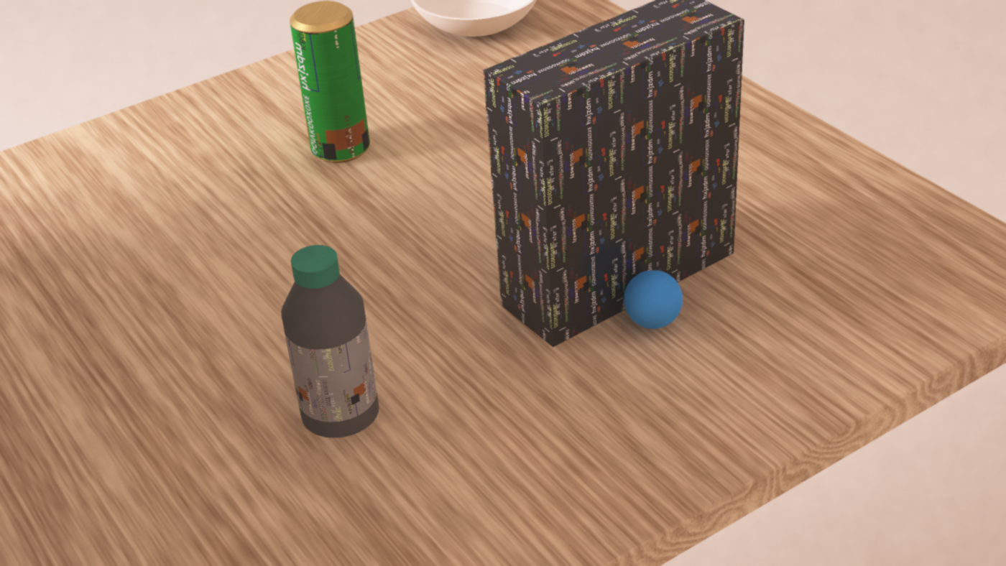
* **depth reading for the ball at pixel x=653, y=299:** 103.5 cm
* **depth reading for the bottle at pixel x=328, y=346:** 94.2 cm
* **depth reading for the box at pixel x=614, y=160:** 99.6 cm
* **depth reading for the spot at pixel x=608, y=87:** 96.0 cm
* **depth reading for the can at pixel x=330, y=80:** 121.8 cm
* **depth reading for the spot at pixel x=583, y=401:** 100.5 cm
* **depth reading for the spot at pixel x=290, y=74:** 140.6 cm
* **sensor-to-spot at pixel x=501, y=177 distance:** 101.2 cm
